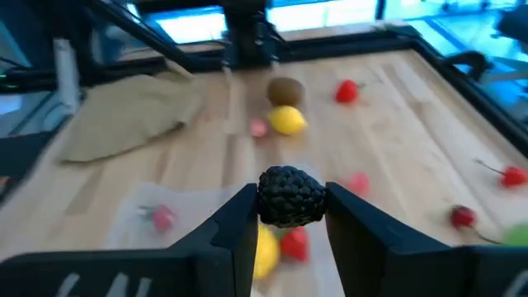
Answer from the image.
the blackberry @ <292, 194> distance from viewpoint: 9.8cm
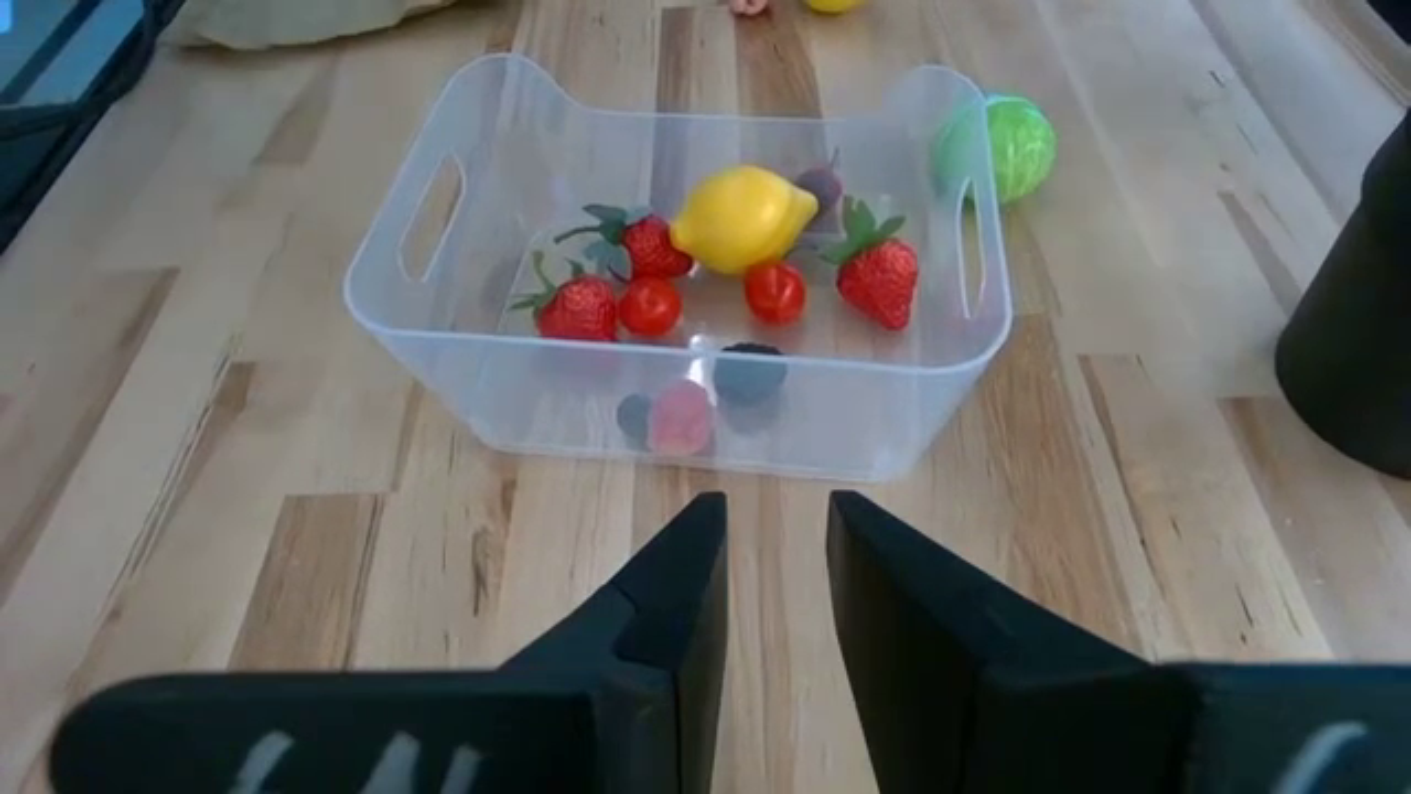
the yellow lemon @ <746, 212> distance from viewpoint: 27.6cm
